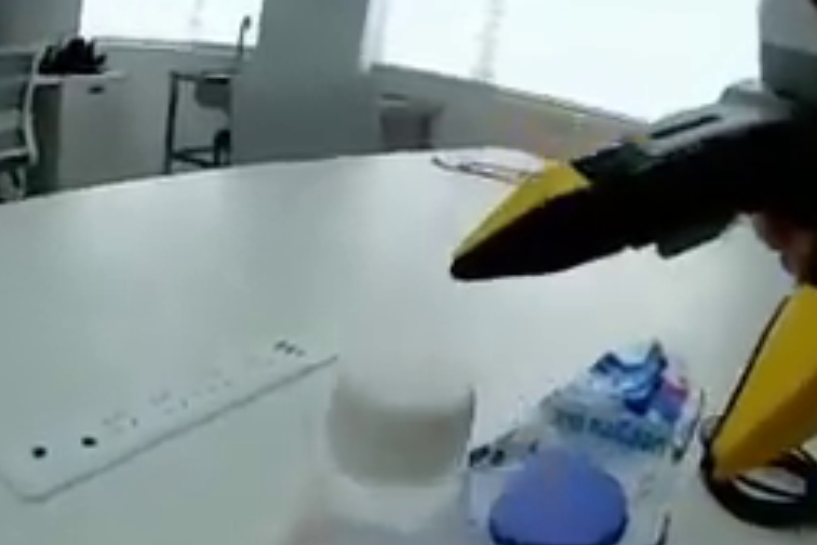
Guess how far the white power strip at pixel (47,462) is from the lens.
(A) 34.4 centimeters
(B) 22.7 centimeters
A
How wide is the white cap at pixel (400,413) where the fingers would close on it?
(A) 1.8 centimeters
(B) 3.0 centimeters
B
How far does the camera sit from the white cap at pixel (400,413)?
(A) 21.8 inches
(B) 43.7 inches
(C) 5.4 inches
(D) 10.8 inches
C
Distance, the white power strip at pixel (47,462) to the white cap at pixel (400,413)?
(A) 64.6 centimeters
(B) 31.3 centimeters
B
